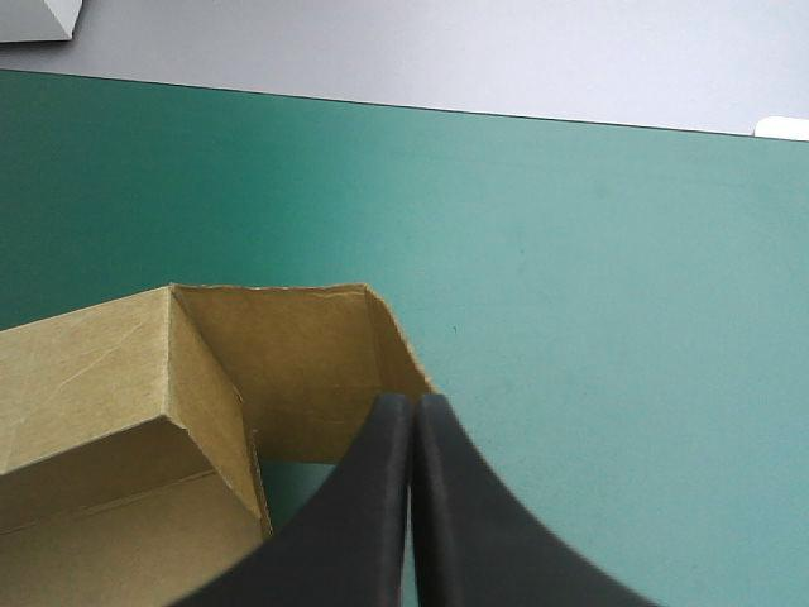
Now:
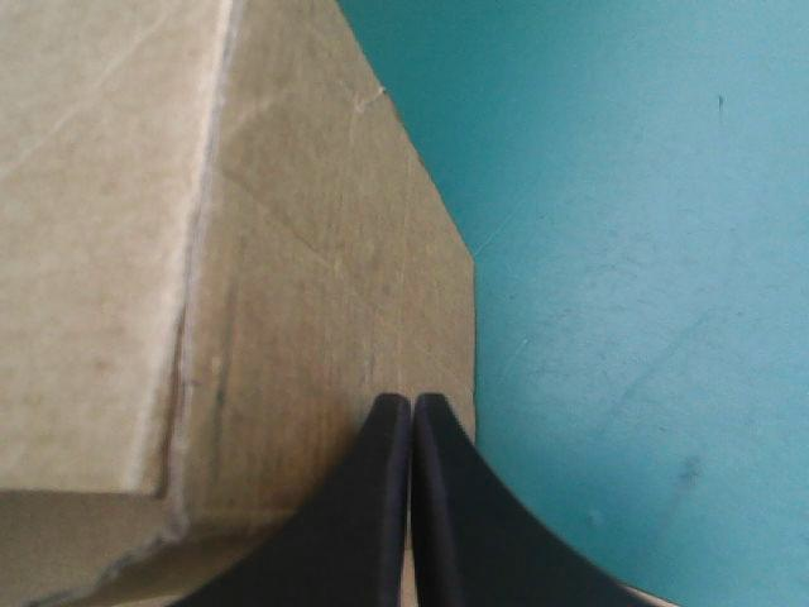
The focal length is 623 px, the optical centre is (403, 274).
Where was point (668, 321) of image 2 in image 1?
hidden
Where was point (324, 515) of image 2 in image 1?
on the gripper
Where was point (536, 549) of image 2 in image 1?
on the gripper
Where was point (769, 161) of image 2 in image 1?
[483, 352]
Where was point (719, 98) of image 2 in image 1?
[453, 322]
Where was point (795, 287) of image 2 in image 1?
[509, 415]
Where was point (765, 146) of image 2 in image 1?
[479, 345]
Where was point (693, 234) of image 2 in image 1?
[458, 398]
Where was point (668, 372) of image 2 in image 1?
hidden
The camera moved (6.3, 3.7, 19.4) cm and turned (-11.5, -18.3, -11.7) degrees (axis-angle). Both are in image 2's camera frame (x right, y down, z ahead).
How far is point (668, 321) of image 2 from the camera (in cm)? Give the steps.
In image 1: hidden, so can't triangulate
Depth: about 23.6 cm
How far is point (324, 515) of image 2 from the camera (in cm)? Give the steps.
In image 1: it moves with the camera, so can't triangulate
Depth: about 7.7 cm
